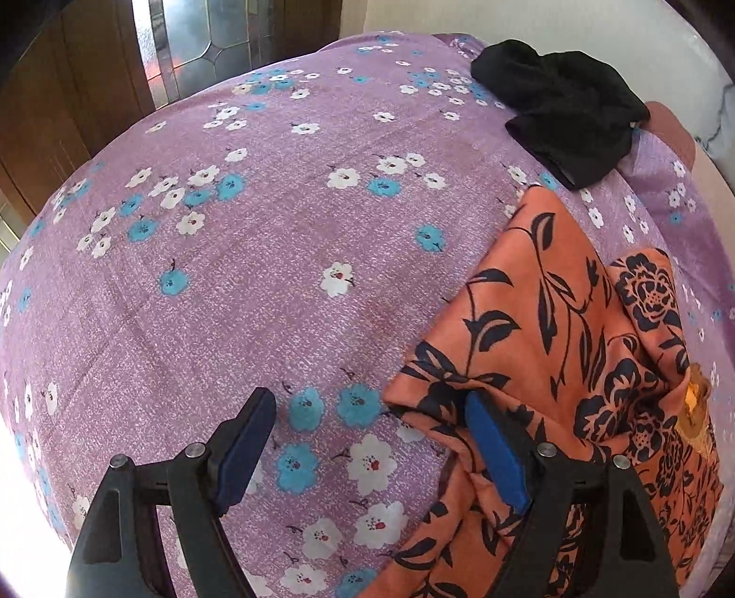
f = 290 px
camera proximity pixel (181, 407) vs pixel (446, 254) ... Pixel (181, 407).
pixel (290, 133) depth value ... 21.6 cm.
camera-to-pixel (513, 473) distance ... 6.3 cm.
estimated 3D distance, pixel (528, 207) to pixel (181, 407) ... 21.5 cm.
